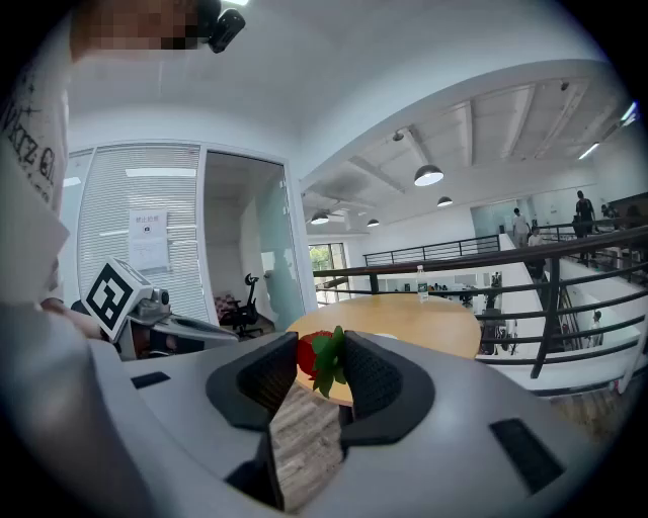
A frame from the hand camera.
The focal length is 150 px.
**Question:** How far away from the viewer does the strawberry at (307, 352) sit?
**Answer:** 0.10 m

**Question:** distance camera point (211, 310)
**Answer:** 1.04 m

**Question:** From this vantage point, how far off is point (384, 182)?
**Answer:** 5.11 m

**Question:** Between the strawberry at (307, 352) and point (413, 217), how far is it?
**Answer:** 7.51 m

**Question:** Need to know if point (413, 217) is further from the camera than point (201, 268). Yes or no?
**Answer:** Yes

